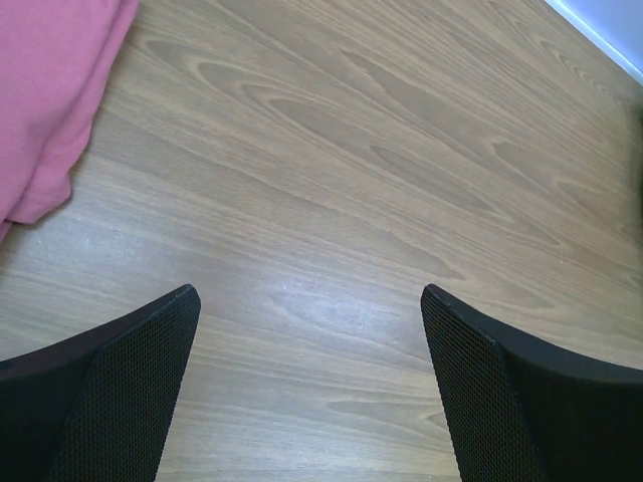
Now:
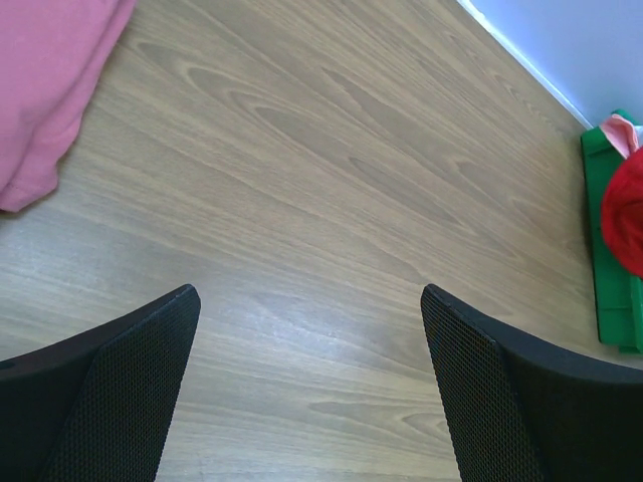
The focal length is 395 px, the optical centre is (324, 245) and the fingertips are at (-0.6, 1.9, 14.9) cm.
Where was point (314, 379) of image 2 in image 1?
[333, 379]
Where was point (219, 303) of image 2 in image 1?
[234, 304]
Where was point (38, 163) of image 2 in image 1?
[50, 174]
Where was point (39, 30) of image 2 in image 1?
[42, 40]
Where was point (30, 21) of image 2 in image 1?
[33, 32]
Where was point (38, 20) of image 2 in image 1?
[41, 30]
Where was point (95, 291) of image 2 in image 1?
[112, 296]
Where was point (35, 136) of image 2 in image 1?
[46, 147]
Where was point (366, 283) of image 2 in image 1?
[389, 279]
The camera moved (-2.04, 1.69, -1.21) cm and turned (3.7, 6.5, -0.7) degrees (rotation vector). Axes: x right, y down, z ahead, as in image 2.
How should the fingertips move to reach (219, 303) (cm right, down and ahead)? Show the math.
In image 1: (234, 304)
Lens distortion: small
With the camera's turn undone = (234, 304) rotated by (-3.7, -6.5, 0.7) degrees = (183, 331)
Shift in x = 183 - 219 = -36 px
Pixels from centre = 183 - 324 = -141 px
Depth = (focal length × move right - pixels from centre × move ahead) / shift = (395 × (-2.04) - (-141) × (-1.21)) / (-36) = (-805.8 - 170.61) / (-36) = -976.41 / (-36) = 27.1 cm
Right of the camera = (x - centre x) × depth / focal length = (219 - 324) × 27.1 / 395 = -7.2 cm
Down from the camera = (y - centre y) × depth / focal length = (303 - 245) × 27.1 / 395 = 4.0 cm
Offset = (right, down, depth) - fingertips = (-7.2, 4.0, 27.1) - (-0.6, 1.9, 14.9) = (-6.6, 2.1, 12.2) cm
Would the fingertips close on that exact spot? no
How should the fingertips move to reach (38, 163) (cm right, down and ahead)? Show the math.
In image 1: (50, 174)
Lens distortion: small
With the camera's turn undone = (50, 174) rotated by (-3.7, -6.5, 0.7) degrees = (-18, 191)
Shift in x = -18 - 38 = -56 px
Pixels from centre = -18 - 324 = -342 px
Depth = (focal length × move right - pixels from centre × move ahead) / shift = (395 × (-2.04) - (-342) × (-1.21)) / (-56) = (-805.8 - 413.82) / (-56) = -1219.62 / (-56) = 21.8 cm
Right of the camera ≈ -16.0 cm
Down from the camera ≈ -4.6 cm
Offset = (right, down, depth) - fingertips = (-16.0, -4.6, 21.8) - (-0.6, 1.9, 14.9) = (-15.4, -6.5, 6.9) cm
Would the fingertips close on that exact spot? no
